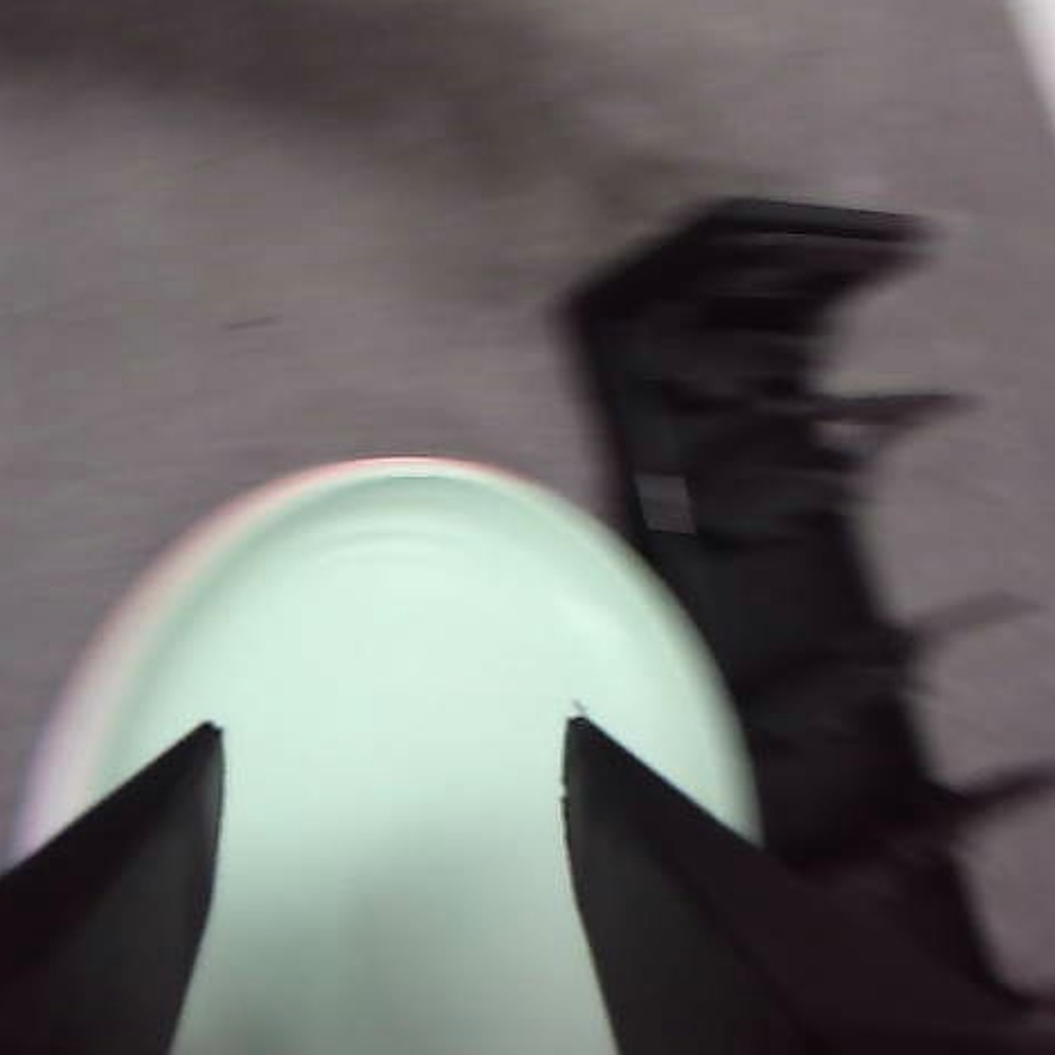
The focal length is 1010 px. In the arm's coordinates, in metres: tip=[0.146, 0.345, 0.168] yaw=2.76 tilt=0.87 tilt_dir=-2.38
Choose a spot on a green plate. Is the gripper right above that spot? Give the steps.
Green plate: at (399, 651)
Spot straight below the gripper: (103, 846)
Error right in the picture ~ 0.075 m
Error up in the picture ~ 0.056 m
Picture right, in the arm's axes = (cos(yaw), sin(yaw)) = (cos(2.76), sin(2.76)) = (-0.928, 0.372)
Picture up, in the arm's axes = (-sin(yaw), cos(yaw)) = (-0.372, -0.928)
Move = error right * picture right + error up * picture up = 0.075 * (-0.928, 0.372) + 0.056 * (-0.372, -0.928) = (-0.090, -0.024) m
New position = tip + move = (0.146, 0.345) + (-0.090, -0.024) = (0.056, 0.321) m
Length of the move = sqrt((-0.090)**2 + (-0.024)**2) = 0.093 m
Lined up (within 0.02 m)? 0.093 >= 0.02, so no
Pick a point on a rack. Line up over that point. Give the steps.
Rack: at (781, 561)
Spot straight below the gripper: (103, 846)
Error right in the picture ~ 0.239 m
Error up in the picture ~ 0.114 m
Picture right, in the arm's axes = (cos(yaw), sin(yaw)) = (cos(2.76), sin(2.76)) = (-0.928, 0.372)
Picture up, in the arm's axes = (-sin(yaw), cos(yaw)) = (-0.372, -0.928)
Move = error right * picture right + error up * picture up = 0.239 * (-0.928, 0.372) + 0.114 * (-0.372, -0.928) = (-0.264, -0.017) m
New position = tip + move = (0.146, 0.345) + (-0.264, -0.017) = (-0.118, 0.328) m
Length of the move = sqrt((-0.264)**2 + (-0.017)**2) = 0.265 m
Lined up to begin with (within 0.02 m)? 0.265 >= 0.02, so no
